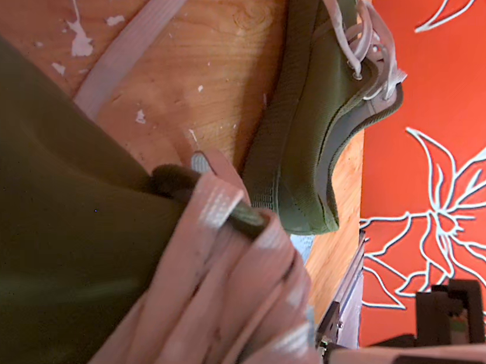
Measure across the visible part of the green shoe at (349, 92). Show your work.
Actual span ≈ 10.4 cm
Endpoints: (280, 74), (399, 105)
Span in the image = √((399 − 280)² + (105 − 74)²) = 123 px
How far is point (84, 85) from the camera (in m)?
0.162
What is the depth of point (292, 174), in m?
0.267
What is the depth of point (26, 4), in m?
0.137
